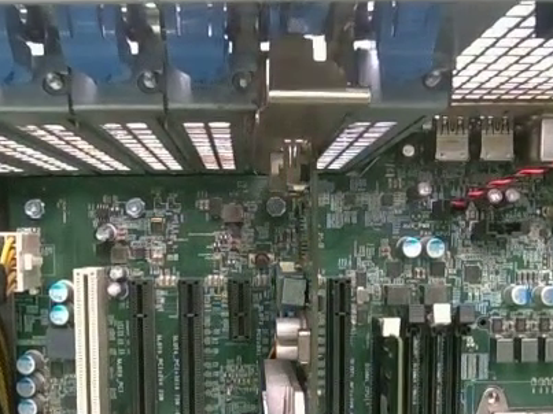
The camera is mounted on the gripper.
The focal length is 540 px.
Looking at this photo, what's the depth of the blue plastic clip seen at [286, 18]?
104 mm
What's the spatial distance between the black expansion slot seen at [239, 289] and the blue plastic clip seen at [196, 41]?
128 mm
